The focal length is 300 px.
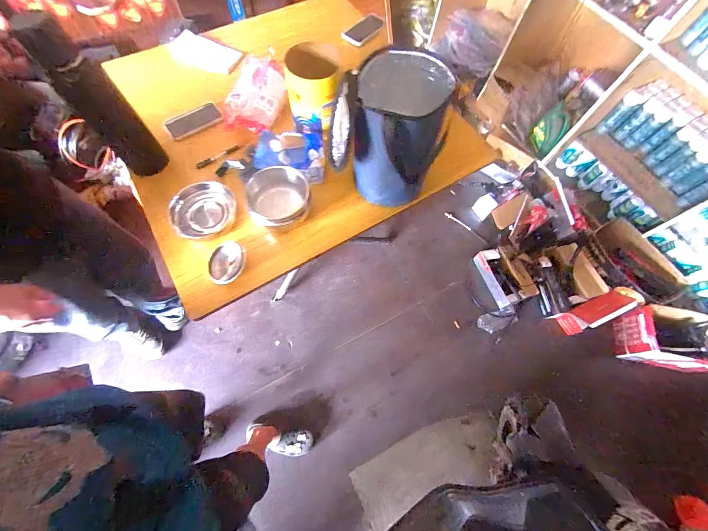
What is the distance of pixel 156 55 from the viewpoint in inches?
36.52

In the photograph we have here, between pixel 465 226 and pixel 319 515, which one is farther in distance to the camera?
pixel 465 226

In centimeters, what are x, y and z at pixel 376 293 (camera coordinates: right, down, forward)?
(10.7, 13.4, 142.1)

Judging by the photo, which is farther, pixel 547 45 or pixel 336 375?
pixel 547 45

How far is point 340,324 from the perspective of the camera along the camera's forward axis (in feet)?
4.376

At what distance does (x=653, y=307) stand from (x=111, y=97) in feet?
6.413

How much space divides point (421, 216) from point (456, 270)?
338 millimetres

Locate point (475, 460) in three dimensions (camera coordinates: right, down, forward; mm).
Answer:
(447, 719, 1097)

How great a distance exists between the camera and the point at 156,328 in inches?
47.60

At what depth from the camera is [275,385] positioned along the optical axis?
1.199m

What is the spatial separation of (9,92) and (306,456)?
50.01 inches

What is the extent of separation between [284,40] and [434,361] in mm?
1379

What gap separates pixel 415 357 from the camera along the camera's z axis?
132.1cm

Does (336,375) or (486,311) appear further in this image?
(486,311)

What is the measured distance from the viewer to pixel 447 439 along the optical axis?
1.150m

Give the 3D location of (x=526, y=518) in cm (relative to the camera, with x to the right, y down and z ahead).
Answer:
(42.2, 61.8, 72.7)

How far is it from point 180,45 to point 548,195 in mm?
1755

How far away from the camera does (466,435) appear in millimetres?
1159

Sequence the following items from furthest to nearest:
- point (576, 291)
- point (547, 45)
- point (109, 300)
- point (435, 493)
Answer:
point (547, 45) → point (576, 291) → point (109, 300) → point (435, 493)

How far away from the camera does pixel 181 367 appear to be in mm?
1202

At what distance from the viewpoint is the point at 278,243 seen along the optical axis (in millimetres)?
703

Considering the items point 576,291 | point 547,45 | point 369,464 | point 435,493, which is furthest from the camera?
point 547,45

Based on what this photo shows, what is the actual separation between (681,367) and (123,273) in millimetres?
2182
